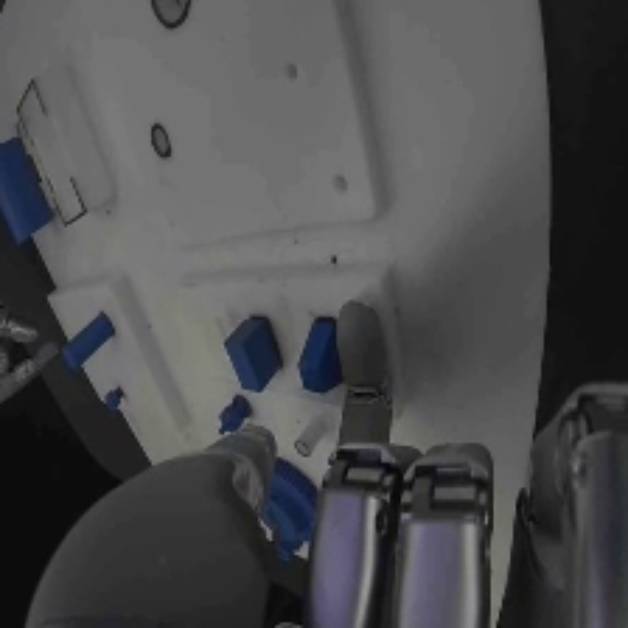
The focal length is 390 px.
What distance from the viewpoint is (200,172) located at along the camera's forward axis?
0.144 metres

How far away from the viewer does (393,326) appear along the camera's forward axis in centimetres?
13.3

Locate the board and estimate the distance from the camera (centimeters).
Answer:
(290,46), 10.4 centimeters

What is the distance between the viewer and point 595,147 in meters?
0.082

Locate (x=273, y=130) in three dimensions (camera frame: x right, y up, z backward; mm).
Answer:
(-13, 48, -120)

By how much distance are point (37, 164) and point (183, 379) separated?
0.158 metres

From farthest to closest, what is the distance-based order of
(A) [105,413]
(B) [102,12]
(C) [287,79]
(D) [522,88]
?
(A) [105,413], (B) [102,12], (C) [287,79], (D) [522,88]

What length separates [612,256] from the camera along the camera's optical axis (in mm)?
90

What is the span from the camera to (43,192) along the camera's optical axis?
0.760ft

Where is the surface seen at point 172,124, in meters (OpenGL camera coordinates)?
(-0.054, 0.062, -0.140)

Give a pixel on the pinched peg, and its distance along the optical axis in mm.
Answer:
[287, 503], 217 mm

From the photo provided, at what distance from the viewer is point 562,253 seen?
0.315ft

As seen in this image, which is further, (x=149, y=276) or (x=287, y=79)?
(x=149, y=276)

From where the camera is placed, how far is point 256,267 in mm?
162

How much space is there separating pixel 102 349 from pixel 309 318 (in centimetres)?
21.0

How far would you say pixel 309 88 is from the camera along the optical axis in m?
0.107

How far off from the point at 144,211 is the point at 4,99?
6.68 inches

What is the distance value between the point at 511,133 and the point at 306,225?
7.4cm

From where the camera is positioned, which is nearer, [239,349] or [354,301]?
[354,301]
